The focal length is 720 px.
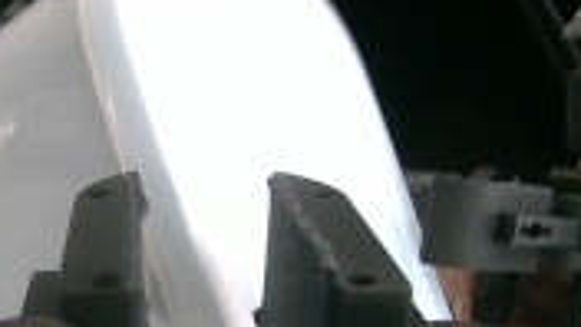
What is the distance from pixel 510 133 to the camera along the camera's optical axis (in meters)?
1.340

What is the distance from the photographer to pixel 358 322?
78 millimetres

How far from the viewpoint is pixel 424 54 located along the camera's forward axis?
4.561 feet

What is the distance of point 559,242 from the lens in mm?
225

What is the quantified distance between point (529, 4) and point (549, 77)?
0.123 meters

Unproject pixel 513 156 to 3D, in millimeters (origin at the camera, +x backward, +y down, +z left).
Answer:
(-1343, -6, -377)

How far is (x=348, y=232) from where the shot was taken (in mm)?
93

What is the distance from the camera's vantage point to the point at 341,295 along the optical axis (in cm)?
7.8

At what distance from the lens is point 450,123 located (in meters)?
1.383

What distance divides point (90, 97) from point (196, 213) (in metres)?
0.028

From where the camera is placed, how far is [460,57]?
1362mm

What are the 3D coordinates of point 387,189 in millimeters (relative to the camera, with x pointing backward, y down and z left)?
(-221, 8, -28)

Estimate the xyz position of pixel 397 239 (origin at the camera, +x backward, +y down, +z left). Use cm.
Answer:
(-22.3, 2.3, -3.1)

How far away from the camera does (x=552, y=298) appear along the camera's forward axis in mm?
286

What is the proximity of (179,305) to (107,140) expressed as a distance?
3.1 cm

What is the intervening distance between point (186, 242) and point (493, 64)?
1.287 m
